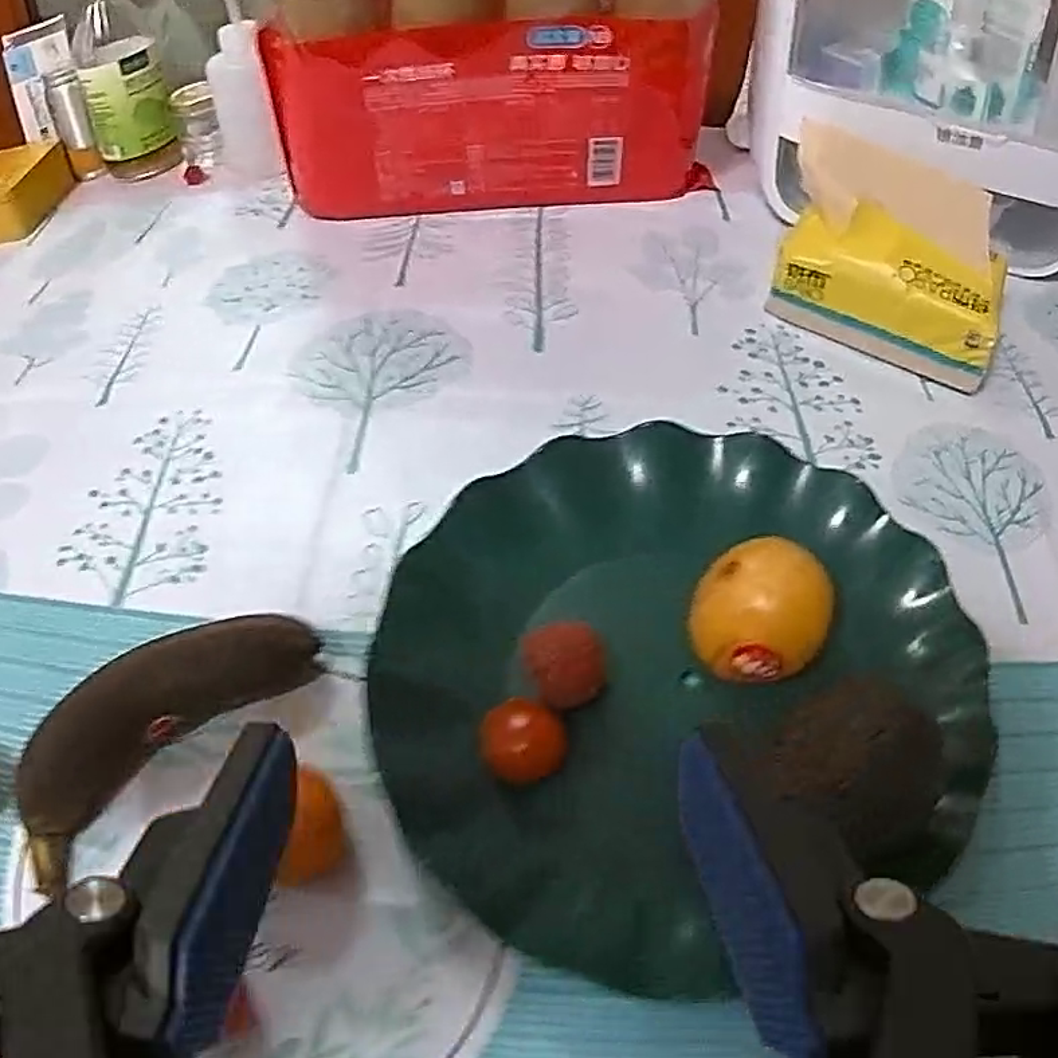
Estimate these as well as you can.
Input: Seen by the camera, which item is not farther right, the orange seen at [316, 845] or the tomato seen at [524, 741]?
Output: the orange
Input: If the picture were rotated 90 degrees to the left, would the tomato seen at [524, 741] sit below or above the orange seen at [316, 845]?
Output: above
